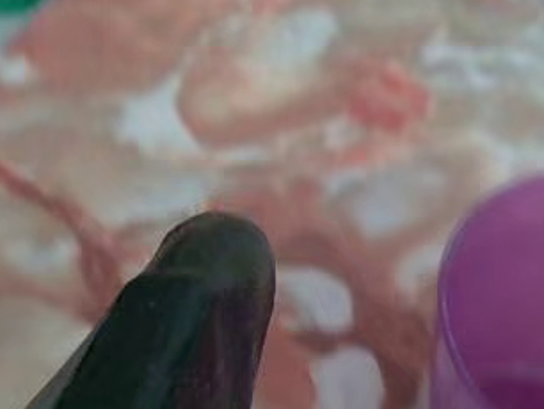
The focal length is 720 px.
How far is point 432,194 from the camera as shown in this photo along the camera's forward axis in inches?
10.28

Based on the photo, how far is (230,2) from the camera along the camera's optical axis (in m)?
0.34

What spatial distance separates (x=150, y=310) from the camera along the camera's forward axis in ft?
0.23

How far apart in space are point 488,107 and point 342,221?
88 millimetres

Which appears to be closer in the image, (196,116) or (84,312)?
(84,312)

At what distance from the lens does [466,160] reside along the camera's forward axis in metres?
0.27

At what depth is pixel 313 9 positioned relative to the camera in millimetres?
337

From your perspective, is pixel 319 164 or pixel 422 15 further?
pixel 422 15

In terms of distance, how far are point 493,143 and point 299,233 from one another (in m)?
0.09

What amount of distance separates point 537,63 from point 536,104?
2.8 cm

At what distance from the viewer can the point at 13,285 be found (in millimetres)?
243

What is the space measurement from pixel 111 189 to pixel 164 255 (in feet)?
0.61

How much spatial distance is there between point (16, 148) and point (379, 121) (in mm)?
140

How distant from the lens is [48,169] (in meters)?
0.28

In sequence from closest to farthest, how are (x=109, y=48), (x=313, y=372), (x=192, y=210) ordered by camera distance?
(x=313, y=372) → (x=192, y=210) → (x=109, y=48)

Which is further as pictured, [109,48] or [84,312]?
[109,48]

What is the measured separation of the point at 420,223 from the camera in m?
0.25

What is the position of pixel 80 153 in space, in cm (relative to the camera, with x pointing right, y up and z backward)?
(-7.1, 1.9, -28.0)

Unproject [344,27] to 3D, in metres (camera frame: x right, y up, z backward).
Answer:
(0.034, 0.081, -0.328)

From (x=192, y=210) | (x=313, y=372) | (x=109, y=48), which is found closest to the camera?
(x=313, y=372)

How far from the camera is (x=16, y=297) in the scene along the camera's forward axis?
0.785 feet

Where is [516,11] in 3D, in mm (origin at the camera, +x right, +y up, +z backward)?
(118, 93, -334)
